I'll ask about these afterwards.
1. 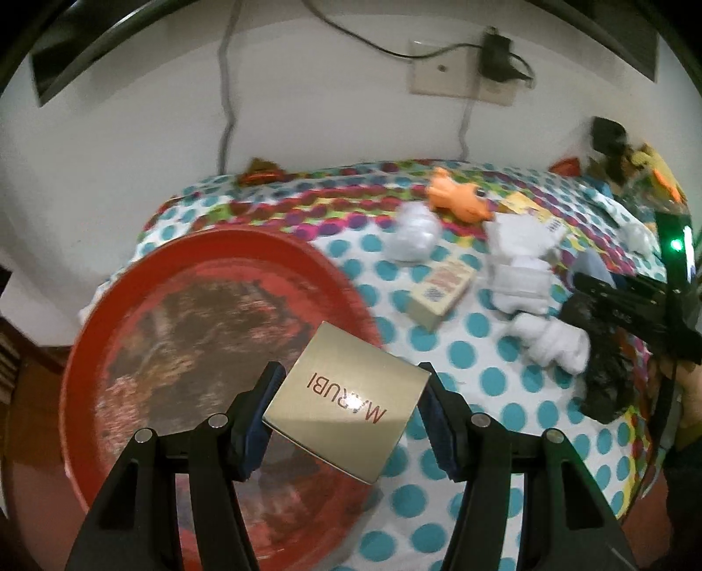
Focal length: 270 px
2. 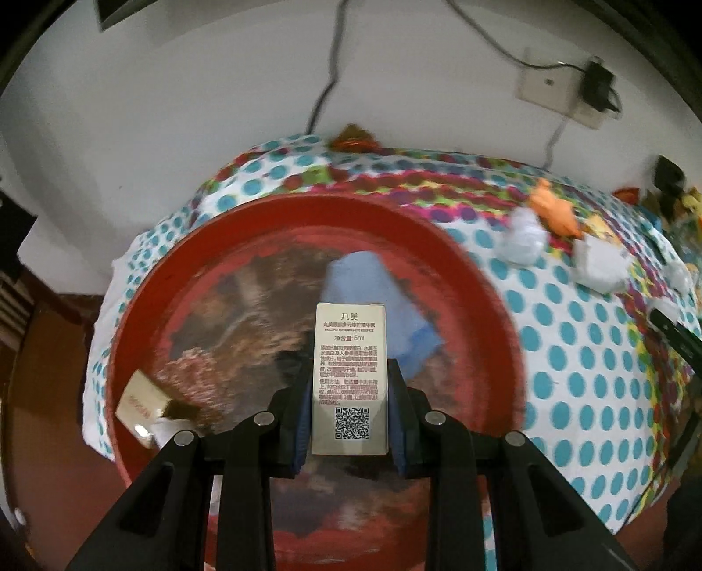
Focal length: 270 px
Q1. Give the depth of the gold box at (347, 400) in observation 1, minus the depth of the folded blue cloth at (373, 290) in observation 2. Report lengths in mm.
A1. -99 mm

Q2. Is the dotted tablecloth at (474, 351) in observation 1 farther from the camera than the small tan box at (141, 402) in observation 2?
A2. Yep

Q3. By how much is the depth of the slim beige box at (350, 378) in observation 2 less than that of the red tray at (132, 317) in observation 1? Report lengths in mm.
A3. 141 mm

